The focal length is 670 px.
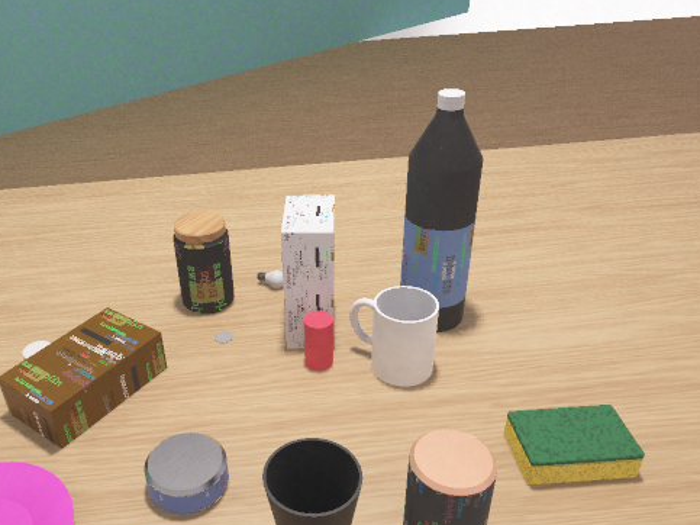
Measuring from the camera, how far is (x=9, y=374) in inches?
28.99

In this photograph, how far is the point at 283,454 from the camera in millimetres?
619

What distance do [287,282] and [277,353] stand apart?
0.353ft

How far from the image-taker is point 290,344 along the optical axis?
87.9cm

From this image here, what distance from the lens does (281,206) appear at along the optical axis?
123.9 cm

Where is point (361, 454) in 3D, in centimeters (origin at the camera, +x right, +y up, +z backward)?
(1.2, -20.9, -73.1)

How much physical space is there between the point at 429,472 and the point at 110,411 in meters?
0.40

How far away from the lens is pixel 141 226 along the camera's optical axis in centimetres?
116.9

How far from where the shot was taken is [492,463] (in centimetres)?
58.5

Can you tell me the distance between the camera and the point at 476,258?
108.6cm

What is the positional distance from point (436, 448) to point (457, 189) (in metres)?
0.33

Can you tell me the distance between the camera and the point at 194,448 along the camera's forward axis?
683mm

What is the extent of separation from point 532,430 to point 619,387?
0.17 m

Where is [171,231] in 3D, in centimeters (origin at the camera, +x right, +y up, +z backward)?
(-31.4, 5.5, -115.6)
